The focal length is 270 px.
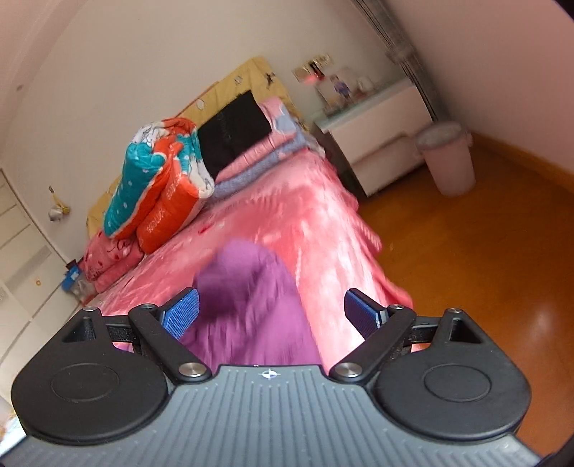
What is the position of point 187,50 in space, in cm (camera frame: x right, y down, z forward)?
(-57.6, -112.8, 129.0)

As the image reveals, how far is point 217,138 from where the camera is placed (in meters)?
1.20

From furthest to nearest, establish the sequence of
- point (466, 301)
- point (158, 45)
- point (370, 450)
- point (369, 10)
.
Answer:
point (158, 45) > point (369, 10) > point (466, 301) > point (370, 450)

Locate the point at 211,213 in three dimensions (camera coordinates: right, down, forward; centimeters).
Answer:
(-31.7, -9.3, 119.5)

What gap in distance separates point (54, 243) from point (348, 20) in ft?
10.19

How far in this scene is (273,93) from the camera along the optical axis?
132.6 centimetres

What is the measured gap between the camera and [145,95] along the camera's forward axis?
141.9 centimetres

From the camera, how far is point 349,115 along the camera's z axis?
114.2cm

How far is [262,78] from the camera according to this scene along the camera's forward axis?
1.31m

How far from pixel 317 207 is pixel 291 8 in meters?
1.37

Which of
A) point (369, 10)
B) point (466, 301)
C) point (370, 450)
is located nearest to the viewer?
point (370, 450)

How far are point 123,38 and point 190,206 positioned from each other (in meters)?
1.36

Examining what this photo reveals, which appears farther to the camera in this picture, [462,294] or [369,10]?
[369,10]

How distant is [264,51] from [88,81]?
4.261ft

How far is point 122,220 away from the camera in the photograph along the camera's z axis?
119.3 centimetres

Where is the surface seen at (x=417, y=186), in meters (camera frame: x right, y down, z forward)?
(0.718, -0.246, 1.261)

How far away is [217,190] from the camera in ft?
4.07

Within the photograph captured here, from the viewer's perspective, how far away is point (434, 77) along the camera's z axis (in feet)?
3.52

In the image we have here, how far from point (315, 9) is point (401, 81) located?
681 millimetres

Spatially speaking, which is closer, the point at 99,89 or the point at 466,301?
the point at 466,301

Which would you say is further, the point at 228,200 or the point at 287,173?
the point at 228,200

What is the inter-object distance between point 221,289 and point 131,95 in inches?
70.53

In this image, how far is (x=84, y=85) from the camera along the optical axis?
1336mm
